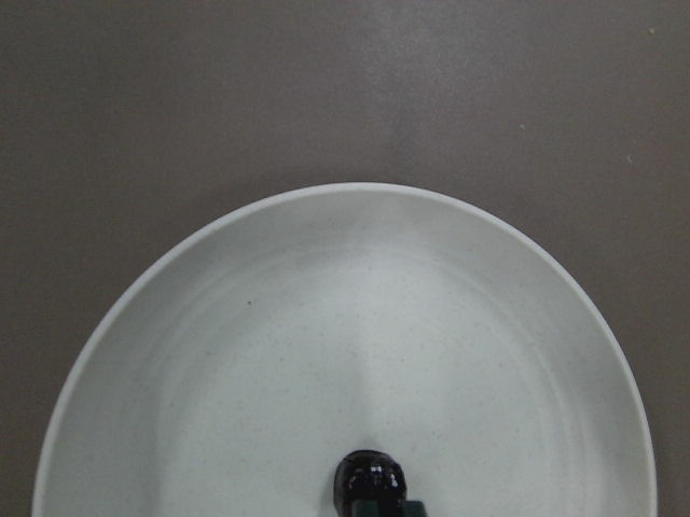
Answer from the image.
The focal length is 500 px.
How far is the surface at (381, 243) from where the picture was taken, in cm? 18.6 cm
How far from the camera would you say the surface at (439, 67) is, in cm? 21.5 cm
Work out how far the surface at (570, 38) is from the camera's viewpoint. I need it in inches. 9.0 in
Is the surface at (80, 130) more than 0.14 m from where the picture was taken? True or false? true
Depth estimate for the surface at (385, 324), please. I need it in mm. 188 mm
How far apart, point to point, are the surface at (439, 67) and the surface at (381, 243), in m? 0.087 m
